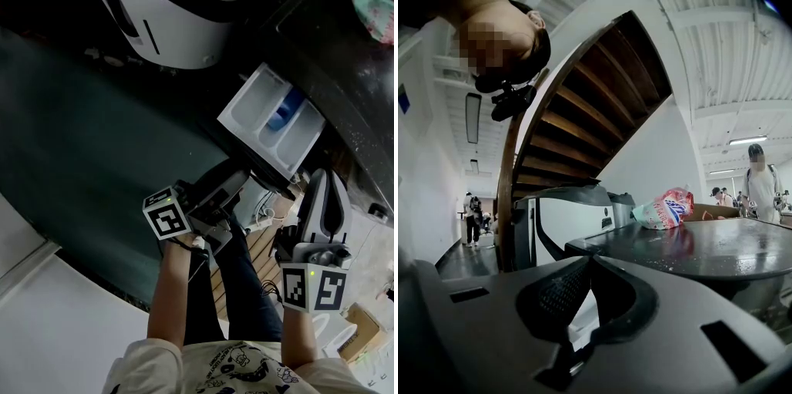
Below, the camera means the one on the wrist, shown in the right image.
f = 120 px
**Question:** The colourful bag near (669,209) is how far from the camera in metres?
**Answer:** Approximately 0.42 meters.

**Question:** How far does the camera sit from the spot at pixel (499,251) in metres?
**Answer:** Approximately 1.37 meters.

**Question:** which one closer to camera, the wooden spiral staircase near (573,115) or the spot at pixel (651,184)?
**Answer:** The wooden spiral staircase near (573,115).

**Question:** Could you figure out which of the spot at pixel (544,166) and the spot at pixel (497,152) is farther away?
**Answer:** The spot at pixel (497,152).

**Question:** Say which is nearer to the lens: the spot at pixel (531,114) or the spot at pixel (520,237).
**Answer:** The spot at pixel (520,237).

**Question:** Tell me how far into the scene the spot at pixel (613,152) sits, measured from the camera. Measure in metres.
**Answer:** Approximately 1.92 meters.

